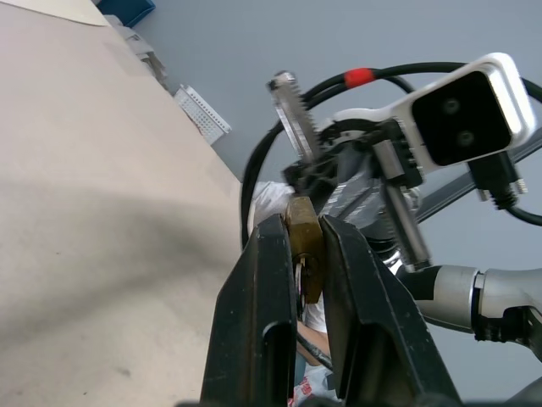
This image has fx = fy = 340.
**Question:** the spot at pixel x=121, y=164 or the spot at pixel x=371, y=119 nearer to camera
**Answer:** The spot at pixel x=371, y=119

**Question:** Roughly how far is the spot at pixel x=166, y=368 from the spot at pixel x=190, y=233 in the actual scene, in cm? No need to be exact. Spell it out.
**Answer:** Seventeen centimetres

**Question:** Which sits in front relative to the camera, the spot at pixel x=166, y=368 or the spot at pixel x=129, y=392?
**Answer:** The spot at pixel x=129, y=392

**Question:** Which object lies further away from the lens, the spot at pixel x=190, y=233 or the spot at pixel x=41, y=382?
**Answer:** The spot at pixel x=190, y=233

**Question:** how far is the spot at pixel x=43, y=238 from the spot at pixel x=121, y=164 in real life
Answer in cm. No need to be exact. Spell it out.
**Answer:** Fourteen centimetres

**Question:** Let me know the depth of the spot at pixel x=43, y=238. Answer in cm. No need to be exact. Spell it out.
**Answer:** Twenty centimetres

